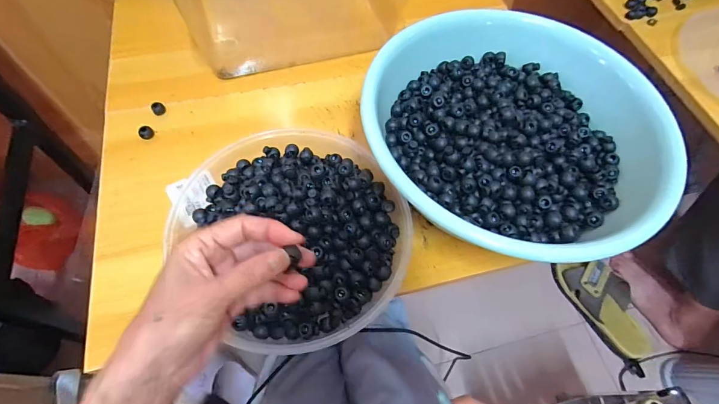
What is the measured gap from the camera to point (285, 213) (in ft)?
1.15

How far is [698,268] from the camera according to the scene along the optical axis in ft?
2.49

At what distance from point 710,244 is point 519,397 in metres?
0.48

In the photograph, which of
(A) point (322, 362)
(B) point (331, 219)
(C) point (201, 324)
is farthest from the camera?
(A) point (322, 362)

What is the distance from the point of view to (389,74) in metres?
0.39

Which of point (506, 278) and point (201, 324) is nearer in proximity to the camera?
point (201, 324)

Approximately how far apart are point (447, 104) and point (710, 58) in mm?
459

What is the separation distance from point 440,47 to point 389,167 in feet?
0.65

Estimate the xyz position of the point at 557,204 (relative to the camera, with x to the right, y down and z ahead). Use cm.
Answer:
(20.5, 0.2, 38.6)

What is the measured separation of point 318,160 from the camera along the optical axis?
0.41 m

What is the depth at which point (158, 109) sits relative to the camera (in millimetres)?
449

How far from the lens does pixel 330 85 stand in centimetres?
49.4

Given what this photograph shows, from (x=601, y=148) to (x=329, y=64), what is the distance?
13.84 inches

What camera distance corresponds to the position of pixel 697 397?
76.1cm

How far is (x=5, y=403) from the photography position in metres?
0.45

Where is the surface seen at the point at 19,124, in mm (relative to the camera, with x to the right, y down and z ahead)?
(-641, -146, 682)

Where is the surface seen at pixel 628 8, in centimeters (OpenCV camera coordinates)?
(42.8, -30.9, 59.3)

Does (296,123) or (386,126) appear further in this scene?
(296,123)

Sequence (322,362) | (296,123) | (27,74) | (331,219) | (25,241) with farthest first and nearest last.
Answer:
1. (25,241)
2. (27,74)
3. (322,362)
4. (296,123)
5. (331,219)

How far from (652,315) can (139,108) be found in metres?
1.11

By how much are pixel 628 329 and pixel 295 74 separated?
35.03 inches

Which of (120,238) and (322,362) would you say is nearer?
(120,238)

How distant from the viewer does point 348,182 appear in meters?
0.37
